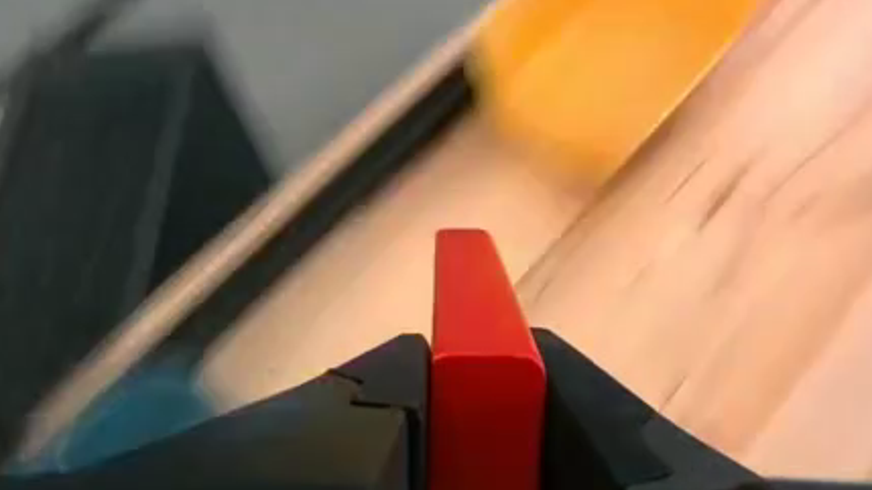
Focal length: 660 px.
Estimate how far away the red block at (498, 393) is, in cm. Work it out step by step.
Physical size ≈ 1.4 cm
Edge pixels: (429, 391), (545, 395)
Size in pixels = √((545 − 429)² + (395 − 391)²) = 116 px
Distance = focal length × physical size / size in pixels = 660 × 1.4 / 116 = 8.0 cm
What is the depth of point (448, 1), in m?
1.607
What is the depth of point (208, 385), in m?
0.341
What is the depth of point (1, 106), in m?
1.639
